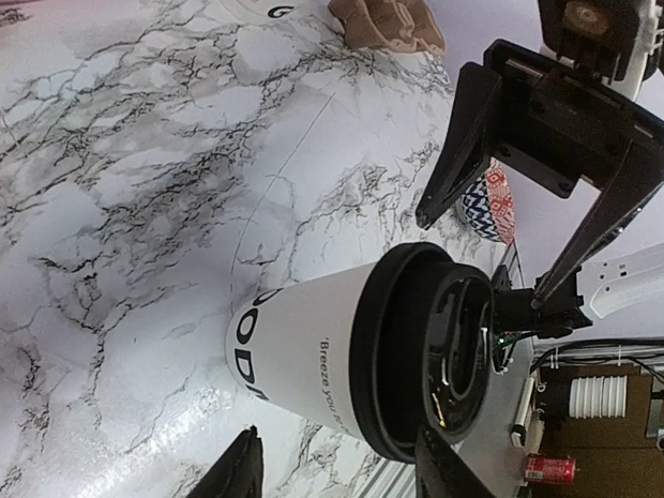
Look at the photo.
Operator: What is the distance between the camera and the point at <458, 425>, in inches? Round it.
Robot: 5 in
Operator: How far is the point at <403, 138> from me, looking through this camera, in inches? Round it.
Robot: 15 in
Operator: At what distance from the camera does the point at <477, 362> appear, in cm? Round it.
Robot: 14 cm
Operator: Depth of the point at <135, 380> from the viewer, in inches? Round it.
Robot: 6 in
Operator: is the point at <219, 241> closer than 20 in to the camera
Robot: yes
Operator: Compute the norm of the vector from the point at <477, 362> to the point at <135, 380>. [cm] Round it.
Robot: 16 cm
